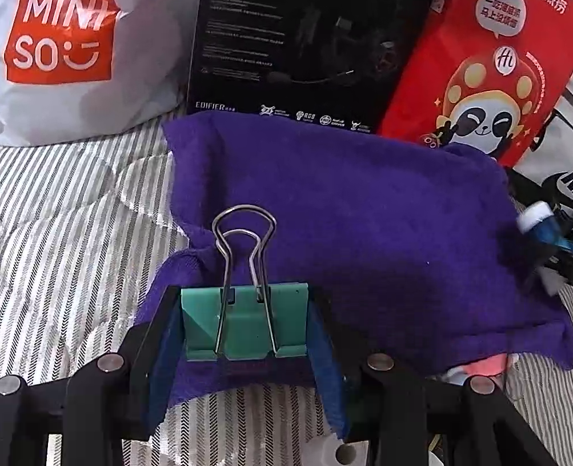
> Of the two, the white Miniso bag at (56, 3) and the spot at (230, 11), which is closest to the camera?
the white Miniso bag at (56, 3)
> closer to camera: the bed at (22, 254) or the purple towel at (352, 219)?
the bed
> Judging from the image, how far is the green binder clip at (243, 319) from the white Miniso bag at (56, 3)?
~225 mm
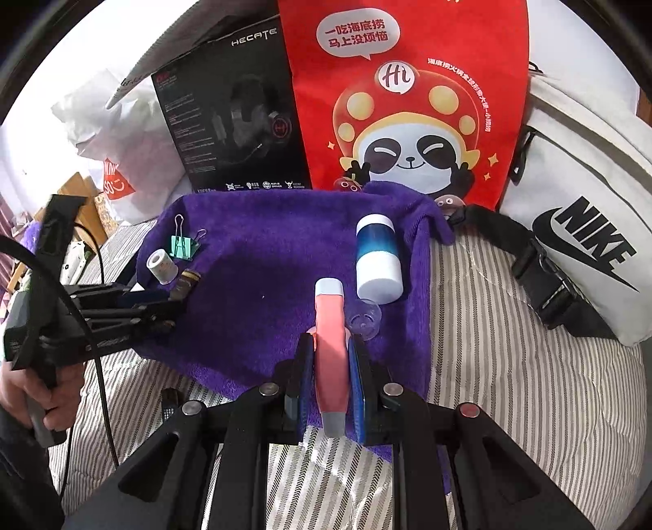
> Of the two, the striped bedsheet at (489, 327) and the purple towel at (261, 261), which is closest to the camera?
the striped bedsheet
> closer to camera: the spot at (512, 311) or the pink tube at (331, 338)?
the pink tube at (331, 338)
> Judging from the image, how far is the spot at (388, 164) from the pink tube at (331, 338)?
~195 mm
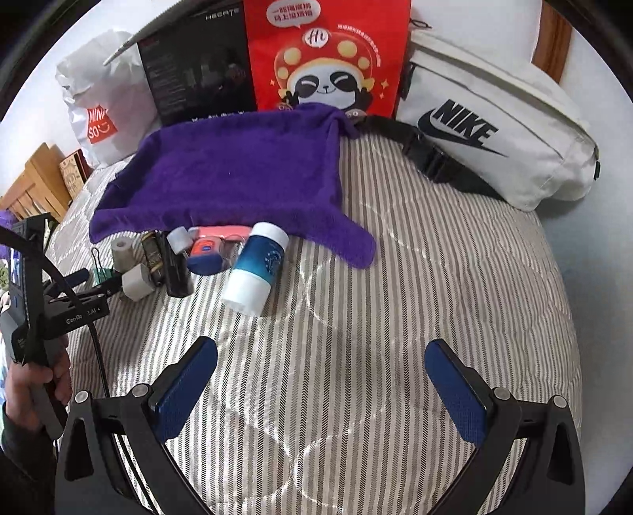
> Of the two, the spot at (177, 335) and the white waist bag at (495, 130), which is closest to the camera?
the spot at (177, 335)
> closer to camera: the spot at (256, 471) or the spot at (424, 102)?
the spot at (256, 471)
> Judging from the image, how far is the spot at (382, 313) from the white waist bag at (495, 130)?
~278 mm
